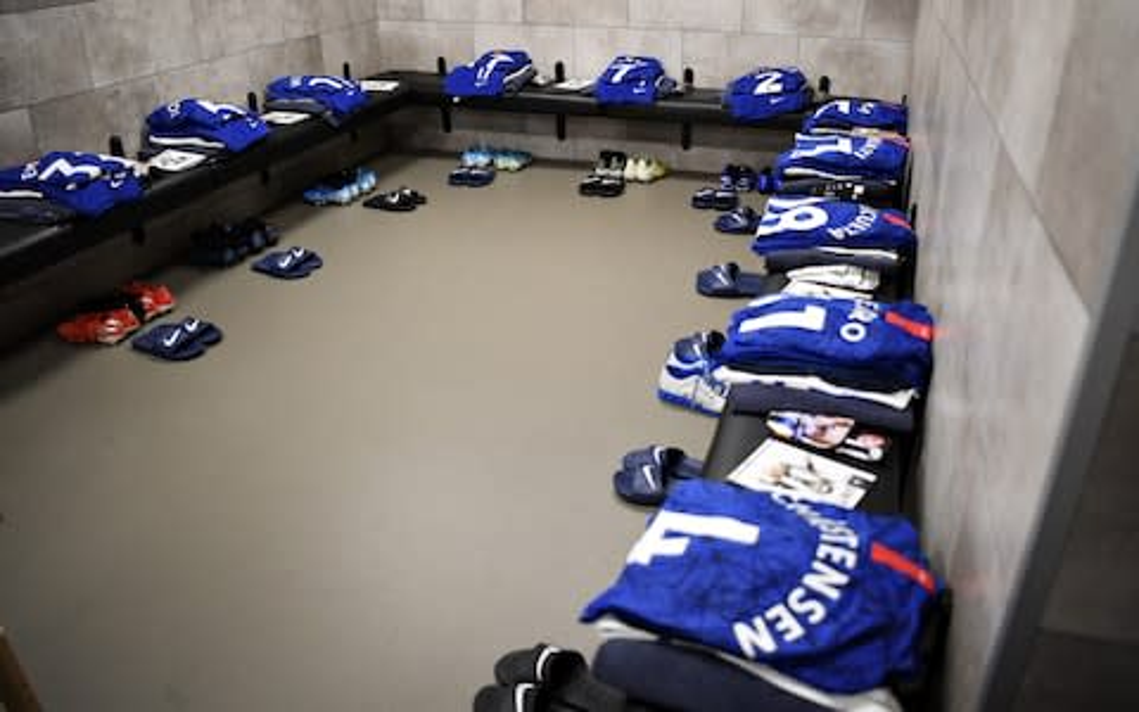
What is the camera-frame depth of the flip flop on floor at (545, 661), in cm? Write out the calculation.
Opposite edges: (494, 664), (585, 663)
Real size parallel to the image plane ≈ 20.8 cm
Size in the image = √((585 - 494)² + (664 - 663)²) = 91 px
Focal length ≈ 870 px
Depth = focal length · real size / size in the image = 870 · 20.8 / 91 = 198.9 cm
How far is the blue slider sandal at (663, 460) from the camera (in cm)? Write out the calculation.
Opposite edges: (624, 454), (702, 469)
Real size parallel to the image plane ≈ 25.2 cm
Size in the image = √((702 - 624)² + (469 - 454)²) = 79 px
Depth = focal length · real size / size in the image = 870 · 25.2 / 79 = 277.5 cm
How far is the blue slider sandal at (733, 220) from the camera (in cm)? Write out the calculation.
Opposite edges: (713, 221), (759, 221)
Real size parallel to the image plane ≈ 25.6 cm
Size in the image = 759 - 713 = 46 px
Depth = focal length · real size / size in the image = 870 · 25.6 / 46 = 484.2 cm
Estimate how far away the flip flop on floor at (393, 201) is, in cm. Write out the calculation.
Opposite edges: (363, 201), (424, 201)
Real size parallel to the image plane ≈ 37.5 cm
Size in the image = 424 - 363 = 61 px
Depth = focal length · real size / size in the image = 870 · 37.5 / 61 = 534.8 cm
